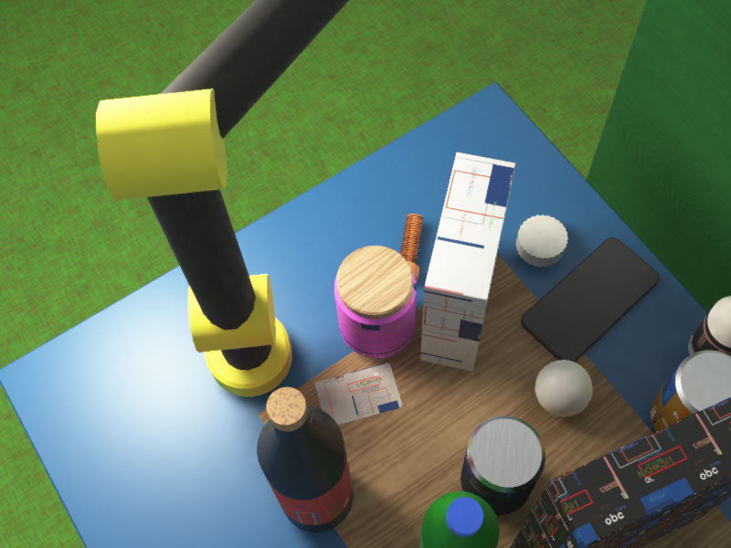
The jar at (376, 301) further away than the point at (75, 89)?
no

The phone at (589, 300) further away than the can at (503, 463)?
yes

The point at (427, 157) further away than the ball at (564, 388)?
yes

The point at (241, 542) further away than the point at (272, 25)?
yes

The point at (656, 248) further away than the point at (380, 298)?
yes

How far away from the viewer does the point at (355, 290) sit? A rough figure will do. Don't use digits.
ninety-five centimetres

